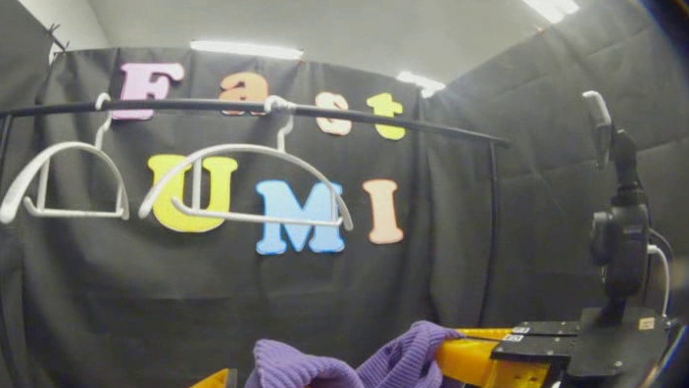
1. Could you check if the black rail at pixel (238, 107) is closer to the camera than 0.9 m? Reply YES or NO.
YES.
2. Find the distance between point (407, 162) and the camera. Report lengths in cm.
Point (407, 162) sits about 146.1 cm away.
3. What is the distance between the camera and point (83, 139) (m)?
About 0.860 m.
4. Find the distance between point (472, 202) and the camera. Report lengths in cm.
134.7 cm from the camera.
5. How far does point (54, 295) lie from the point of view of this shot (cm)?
I'd estimate 64.2 cm.
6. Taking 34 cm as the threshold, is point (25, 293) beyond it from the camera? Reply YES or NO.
YES.
